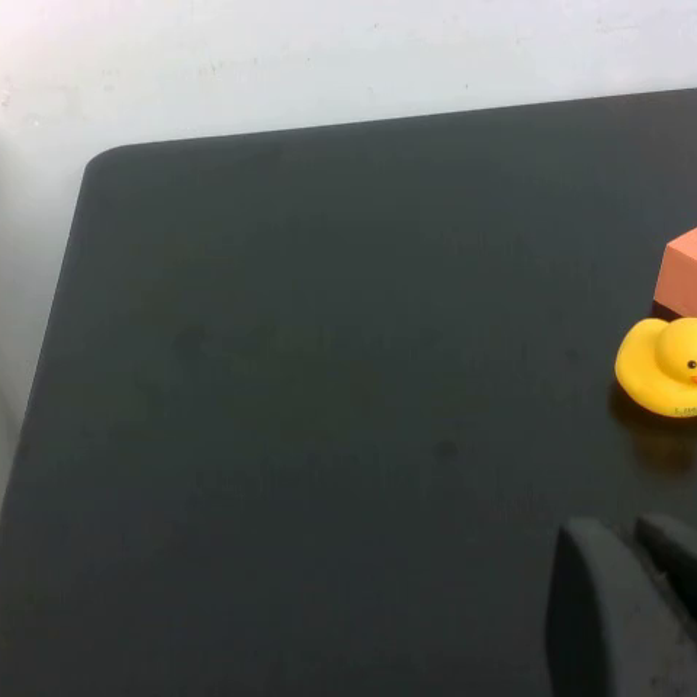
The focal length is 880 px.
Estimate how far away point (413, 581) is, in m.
0.359
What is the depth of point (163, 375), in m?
0.462
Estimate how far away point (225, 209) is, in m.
0.584
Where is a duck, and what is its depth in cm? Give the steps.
Pixel: (668, 362)
Endpoints: (670, 323), (670, 416)
Size in pixels = 416 - 323 = 93 px
Real size: about 4.3 cm
Distance = focal length * real size / size in pixels = 880 * 4.3 / 93 = 40.7 cm
